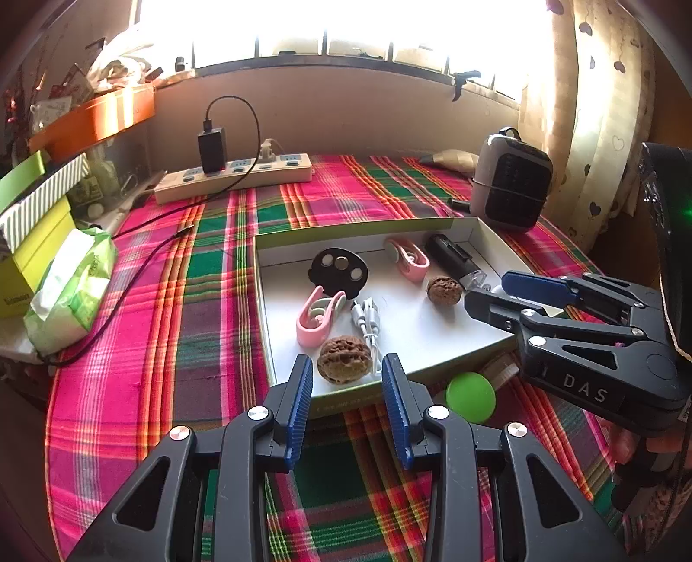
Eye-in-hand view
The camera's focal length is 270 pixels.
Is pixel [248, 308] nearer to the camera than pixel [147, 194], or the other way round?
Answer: Pixel [248, 308].
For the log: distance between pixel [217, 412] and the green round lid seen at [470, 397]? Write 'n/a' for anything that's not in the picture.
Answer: 15.3 centimeters.
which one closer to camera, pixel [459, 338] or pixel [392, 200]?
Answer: Pixel [459, 338].
